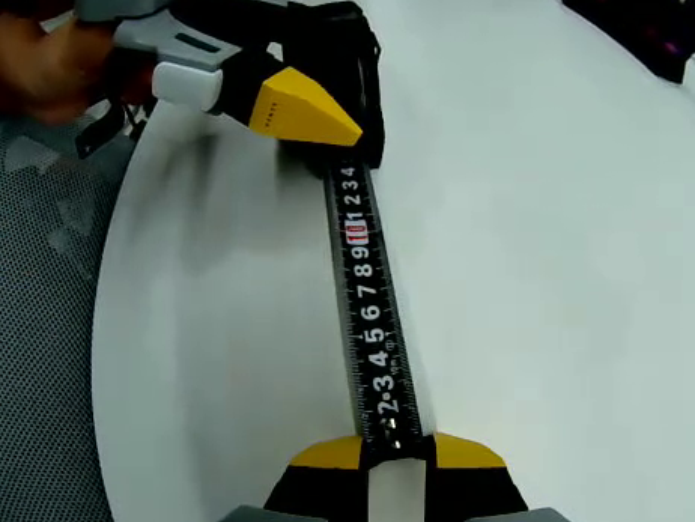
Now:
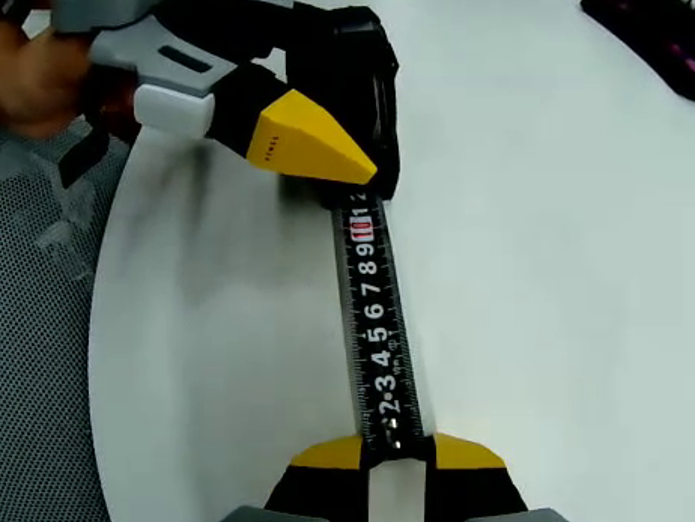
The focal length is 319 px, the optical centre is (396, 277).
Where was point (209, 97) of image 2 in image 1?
[218, 71]
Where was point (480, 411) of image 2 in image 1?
[474, 360]
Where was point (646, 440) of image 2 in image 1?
[646, 394]
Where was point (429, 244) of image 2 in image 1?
[418, 207]
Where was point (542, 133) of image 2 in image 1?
[522, 111]
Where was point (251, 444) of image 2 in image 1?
[248, 404]
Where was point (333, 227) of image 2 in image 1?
[326, 201]
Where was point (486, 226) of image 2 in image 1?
[471, 191]
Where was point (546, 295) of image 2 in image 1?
[532, 250]
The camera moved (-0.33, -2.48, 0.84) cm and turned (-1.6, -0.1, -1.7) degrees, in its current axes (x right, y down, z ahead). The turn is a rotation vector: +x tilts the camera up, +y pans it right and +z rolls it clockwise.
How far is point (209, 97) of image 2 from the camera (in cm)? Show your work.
Same point in image 1: (218, 71)
Lens distortion: too large to triangulate
Estimated depth ≈ 8.8 cm
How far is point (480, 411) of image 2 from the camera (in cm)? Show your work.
Same point in image 1: (474, 360)
Lens distortion: too large to triangulate
Estimated depth ≈ 12.8 cm
